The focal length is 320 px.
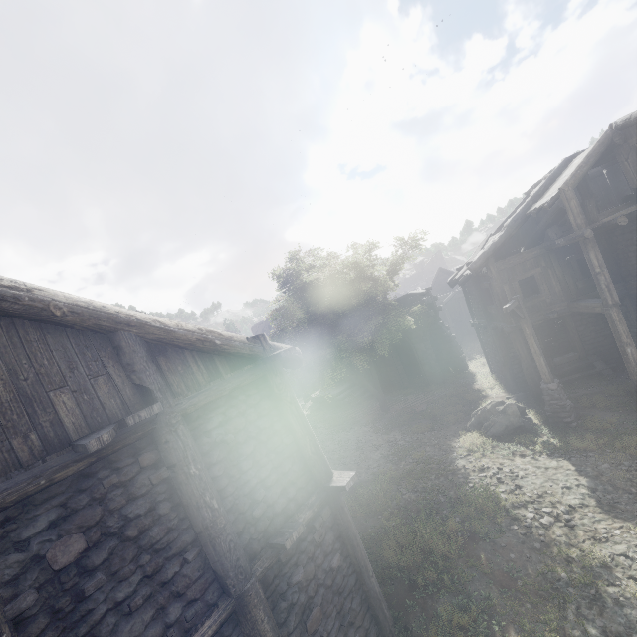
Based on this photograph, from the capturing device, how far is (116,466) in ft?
14.2

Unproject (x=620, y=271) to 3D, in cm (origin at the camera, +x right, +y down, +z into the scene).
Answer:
(1264, -198, 1333)

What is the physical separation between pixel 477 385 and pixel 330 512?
637 inches

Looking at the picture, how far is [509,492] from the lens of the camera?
928cm

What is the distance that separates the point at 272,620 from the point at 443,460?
29.4ft

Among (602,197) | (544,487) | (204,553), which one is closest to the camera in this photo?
(204,553)

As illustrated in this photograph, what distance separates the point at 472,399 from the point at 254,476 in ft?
49.0

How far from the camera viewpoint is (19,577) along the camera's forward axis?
11.1ft

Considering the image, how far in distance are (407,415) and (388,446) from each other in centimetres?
327

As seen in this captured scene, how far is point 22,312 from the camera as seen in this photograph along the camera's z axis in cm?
404

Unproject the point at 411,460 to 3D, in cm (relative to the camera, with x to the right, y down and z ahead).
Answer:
(376, 572, 1285)

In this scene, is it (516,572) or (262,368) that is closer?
(262,368)

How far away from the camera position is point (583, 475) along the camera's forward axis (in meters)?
9.11

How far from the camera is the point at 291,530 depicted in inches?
213

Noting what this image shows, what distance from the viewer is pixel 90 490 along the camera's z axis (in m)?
4.04

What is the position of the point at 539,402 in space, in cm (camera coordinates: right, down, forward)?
(977, 371, 1405)

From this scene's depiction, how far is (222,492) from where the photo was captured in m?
5.18

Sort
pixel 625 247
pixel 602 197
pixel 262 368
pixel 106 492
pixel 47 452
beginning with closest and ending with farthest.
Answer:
pixel 47 452, pixel 106 492, pixel 262 368, pixel 625 247, pixel 602 197

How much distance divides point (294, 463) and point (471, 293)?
51.3ft

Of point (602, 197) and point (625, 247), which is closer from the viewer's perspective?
point (625, 247)

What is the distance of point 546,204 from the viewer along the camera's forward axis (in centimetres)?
1199

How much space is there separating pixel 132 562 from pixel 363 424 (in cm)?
1587

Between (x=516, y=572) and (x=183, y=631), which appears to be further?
(x=516, y=572)
